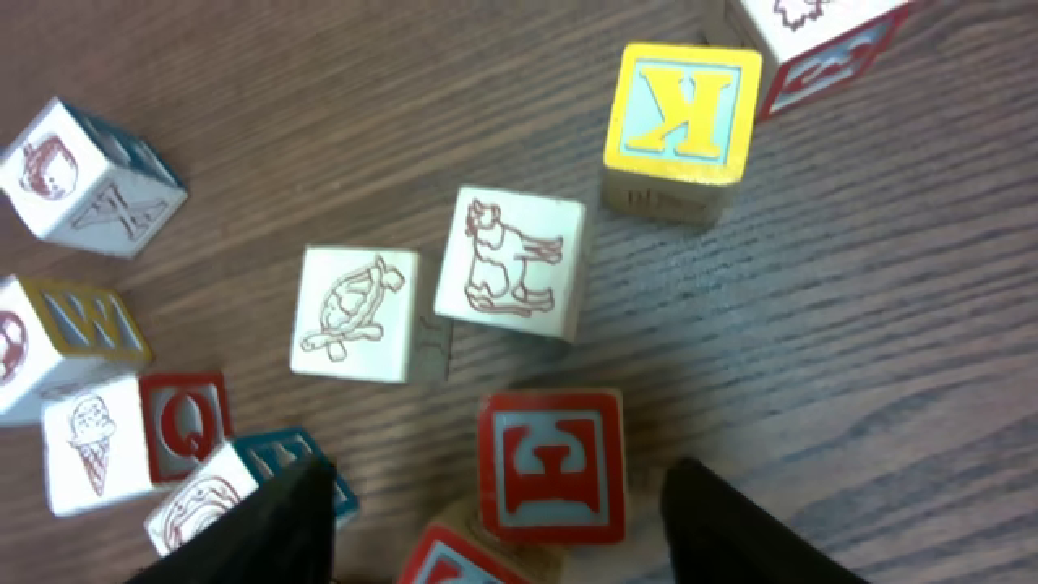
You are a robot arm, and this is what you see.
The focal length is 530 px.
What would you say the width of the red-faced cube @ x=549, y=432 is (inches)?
About 1.2 inches.
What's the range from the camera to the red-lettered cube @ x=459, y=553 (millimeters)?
108 millimeters.
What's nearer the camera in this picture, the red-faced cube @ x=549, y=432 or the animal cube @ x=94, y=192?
The red-faced cube, by the look of it.
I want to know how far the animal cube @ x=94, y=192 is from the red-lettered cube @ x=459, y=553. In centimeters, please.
Just about 14.1 centimeters.
